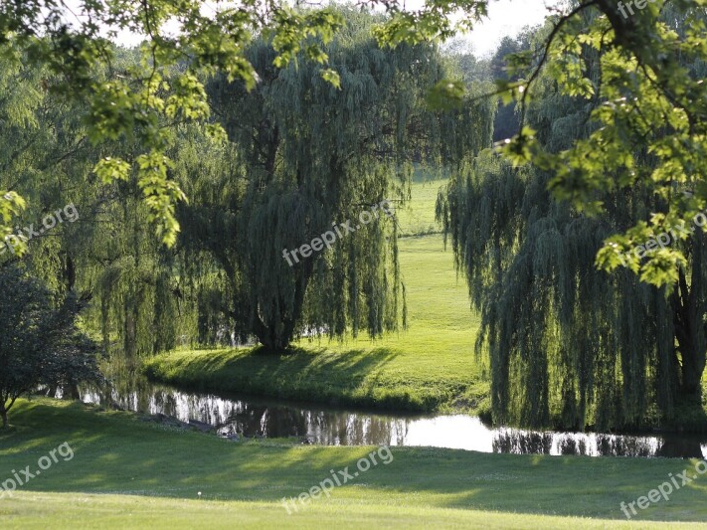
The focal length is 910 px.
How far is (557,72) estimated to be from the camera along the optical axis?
885 cm

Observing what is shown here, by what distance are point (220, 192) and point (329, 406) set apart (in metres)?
7.77

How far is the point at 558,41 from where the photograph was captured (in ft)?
30.7

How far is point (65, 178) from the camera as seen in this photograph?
1041 inches

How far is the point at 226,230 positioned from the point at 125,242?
3.15 metres

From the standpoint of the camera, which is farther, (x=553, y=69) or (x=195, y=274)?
(x=195, y=274)

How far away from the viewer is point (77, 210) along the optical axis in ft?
87.5

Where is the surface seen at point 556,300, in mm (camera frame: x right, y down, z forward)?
(4419, 780, 19705)

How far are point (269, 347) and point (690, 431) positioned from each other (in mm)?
15546

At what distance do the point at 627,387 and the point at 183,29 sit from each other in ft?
46.0

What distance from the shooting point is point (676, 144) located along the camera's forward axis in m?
6.94

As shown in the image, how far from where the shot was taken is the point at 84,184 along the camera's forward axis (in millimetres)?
26881

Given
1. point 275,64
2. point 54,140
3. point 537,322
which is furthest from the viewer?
point 54,140

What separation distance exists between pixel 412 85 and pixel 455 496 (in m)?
15.4

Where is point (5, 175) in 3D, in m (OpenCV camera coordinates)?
(-9.07, -2.33, 23.72)

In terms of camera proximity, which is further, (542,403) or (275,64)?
(542,403)

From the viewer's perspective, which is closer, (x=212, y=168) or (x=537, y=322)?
(x=537, y=322)

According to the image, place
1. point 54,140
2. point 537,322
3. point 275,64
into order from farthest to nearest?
point 54,140
point 537,322
point 275,64

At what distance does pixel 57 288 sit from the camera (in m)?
28.7

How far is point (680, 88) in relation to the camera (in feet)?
21.2

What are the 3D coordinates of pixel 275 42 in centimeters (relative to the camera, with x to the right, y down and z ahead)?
(-84, -240, 977)

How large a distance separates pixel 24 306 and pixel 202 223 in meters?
7.78

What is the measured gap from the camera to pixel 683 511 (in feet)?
43.5
